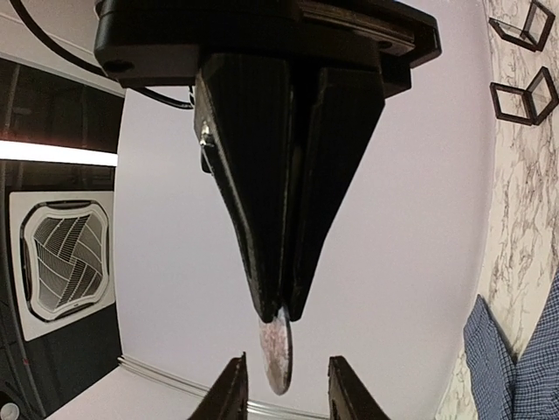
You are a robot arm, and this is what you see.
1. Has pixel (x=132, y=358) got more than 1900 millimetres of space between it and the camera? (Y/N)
N.
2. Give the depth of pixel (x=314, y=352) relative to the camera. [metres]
0.655 metres.
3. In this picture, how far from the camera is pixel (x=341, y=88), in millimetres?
67 millimetres.
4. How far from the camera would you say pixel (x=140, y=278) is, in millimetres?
753 millimetres.
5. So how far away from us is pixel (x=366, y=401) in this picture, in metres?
0.063 metres.
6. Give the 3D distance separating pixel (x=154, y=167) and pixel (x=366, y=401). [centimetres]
76.5 centimetres.
